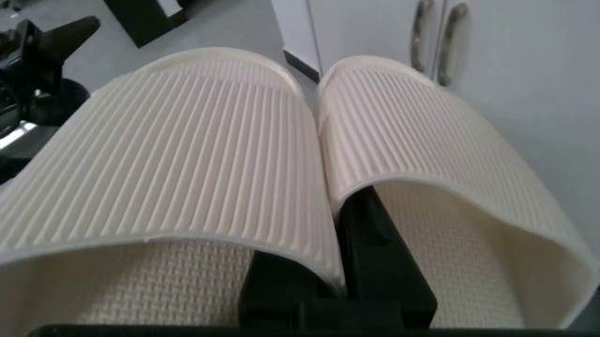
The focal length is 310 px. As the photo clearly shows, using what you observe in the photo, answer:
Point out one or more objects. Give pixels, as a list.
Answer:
- white slippers [187, 158]

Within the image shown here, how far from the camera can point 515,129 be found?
0.39 m
